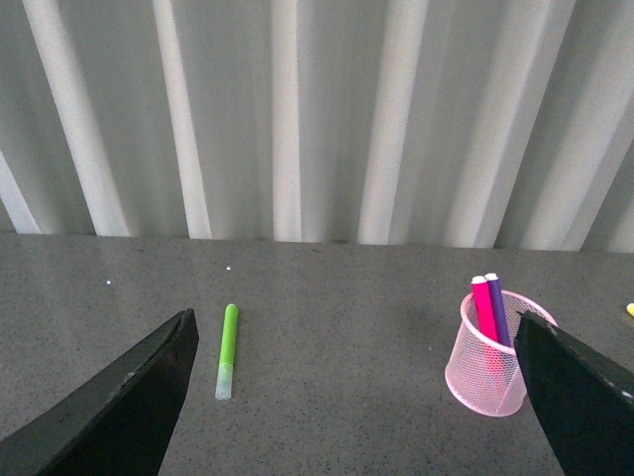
Guess how far the pink cup located at x=490, y=362 is from the lens. Tell me briefly.
Looks like 36.2cm.

Given 100cm, is the surface at x=368, y=286 nearer the camera than that? Yes or no?
Yes.

Estimate depth: the surface at x=582, y=336. Tell me briefly.
Approximately 50.2cm.

What is the depth value of the pink pen located at x=484, y=308? Tell me briefly.
37.8cm or so.

Work out how far the pink pen located at x=484, y=308 is from the pink cup located at x=490, y=362. Answer in a sentence.
My estimate is 4.9cm.

With the surface at x=604, y=417 as zero, what's the depth of the surface at x=39, y=201? Tell me briefly.
56.2cm behind.

